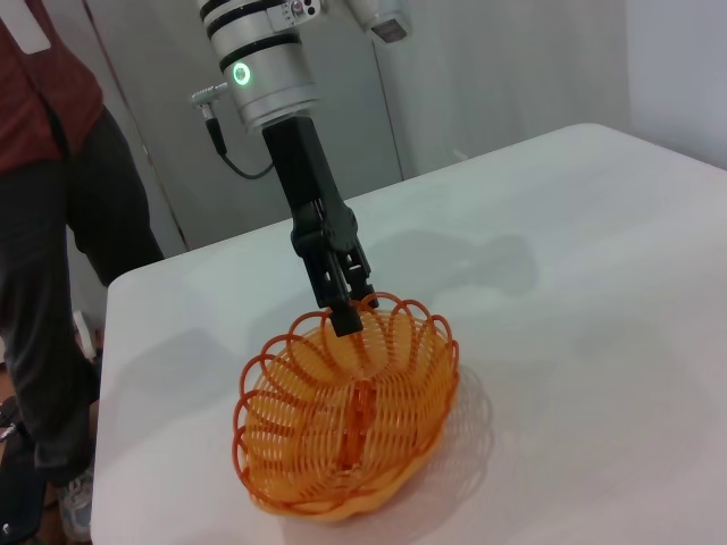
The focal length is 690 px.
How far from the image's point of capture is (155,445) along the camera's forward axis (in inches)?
19.52

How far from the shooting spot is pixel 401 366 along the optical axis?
0.47 meters

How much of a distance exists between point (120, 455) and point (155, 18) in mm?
1645

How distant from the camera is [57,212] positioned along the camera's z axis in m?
1.26

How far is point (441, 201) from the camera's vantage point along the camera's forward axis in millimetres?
770

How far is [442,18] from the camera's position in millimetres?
1469

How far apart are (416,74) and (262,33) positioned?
1420 millimetres

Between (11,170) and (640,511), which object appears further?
(11,170)

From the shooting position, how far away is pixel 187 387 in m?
0.55

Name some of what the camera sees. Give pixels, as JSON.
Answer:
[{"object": "yellow basket", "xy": [347, 425]}]

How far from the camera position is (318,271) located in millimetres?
432

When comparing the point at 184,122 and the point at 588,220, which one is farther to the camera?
the point at 184,122

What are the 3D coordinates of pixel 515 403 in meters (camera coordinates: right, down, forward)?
(0.096, 0.086, 0.461)

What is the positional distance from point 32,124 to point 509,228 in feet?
2.88

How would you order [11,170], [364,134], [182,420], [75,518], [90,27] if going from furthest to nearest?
1. [364,134]
2. [90,27]
3. [75,518]
4. [11,170]
5. [182,420]

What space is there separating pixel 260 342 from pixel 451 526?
10.21 inches

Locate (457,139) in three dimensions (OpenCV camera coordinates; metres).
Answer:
(0.202, -0.320, 1.621)

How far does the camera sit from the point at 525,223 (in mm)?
684
